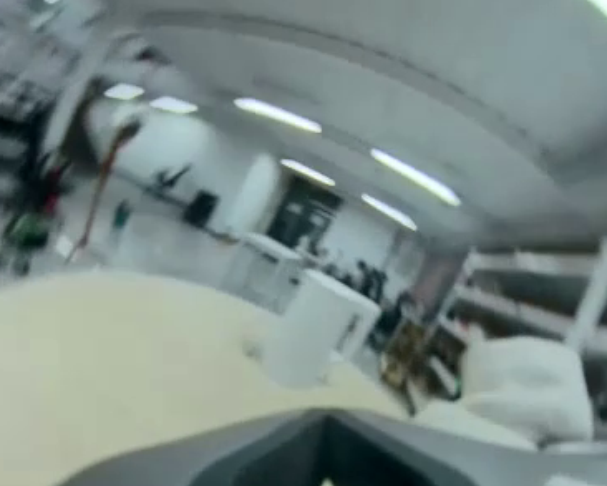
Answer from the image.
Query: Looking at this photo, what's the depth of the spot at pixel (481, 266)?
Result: It's about 253.8 cm away.
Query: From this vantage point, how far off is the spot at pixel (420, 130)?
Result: 280.3 cm, roughly.
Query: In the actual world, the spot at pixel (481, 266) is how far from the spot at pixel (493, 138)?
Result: Estimated: 144.9 cm.
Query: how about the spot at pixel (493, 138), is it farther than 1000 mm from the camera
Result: yep
